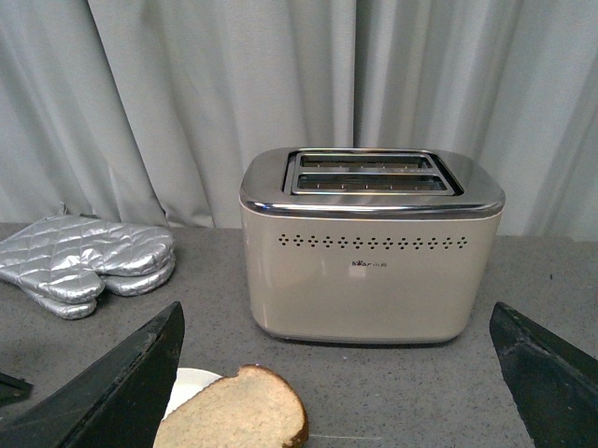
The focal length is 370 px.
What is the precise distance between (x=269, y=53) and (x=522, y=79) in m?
0.357

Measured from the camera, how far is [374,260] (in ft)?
1.140

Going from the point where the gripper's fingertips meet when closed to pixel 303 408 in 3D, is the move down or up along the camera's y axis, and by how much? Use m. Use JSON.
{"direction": "down", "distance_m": 0.130}

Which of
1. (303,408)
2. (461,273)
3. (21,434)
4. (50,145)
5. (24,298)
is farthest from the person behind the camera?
(50,145)

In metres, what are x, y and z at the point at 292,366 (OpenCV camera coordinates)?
(-0.007, 0.147, 0.395)

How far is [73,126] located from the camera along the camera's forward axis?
0.557m

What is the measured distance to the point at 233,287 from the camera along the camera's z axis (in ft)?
1.651

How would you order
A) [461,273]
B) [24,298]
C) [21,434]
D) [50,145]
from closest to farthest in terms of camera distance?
[21,434] < [461,273] < [24,298] < [50,145]

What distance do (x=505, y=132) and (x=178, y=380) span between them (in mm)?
562

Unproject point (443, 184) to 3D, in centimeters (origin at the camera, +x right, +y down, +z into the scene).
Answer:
(14.3, -4.4, 36.8)

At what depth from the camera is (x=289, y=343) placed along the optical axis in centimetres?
42.1

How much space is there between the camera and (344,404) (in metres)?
0.357

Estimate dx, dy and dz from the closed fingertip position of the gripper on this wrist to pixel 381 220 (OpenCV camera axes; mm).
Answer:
(64, -29, 225)

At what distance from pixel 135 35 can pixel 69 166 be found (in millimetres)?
262

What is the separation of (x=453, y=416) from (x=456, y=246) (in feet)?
0.521

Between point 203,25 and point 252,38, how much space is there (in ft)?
0.275

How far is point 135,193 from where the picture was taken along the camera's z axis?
0.597m

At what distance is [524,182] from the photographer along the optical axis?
1.873ft

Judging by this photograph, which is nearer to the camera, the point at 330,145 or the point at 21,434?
the point at 21,434

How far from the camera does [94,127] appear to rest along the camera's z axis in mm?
539

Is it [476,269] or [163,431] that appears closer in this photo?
[163,431]

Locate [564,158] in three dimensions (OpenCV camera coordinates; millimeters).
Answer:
(398, -106, 552)

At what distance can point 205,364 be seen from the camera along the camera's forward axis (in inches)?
15.75

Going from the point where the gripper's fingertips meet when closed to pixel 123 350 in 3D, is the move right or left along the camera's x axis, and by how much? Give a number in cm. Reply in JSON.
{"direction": "left", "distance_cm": 4.5}

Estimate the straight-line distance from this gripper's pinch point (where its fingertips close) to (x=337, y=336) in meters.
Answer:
0.315

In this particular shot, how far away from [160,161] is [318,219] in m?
0.337

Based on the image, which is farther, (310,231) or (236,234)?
(236,234)
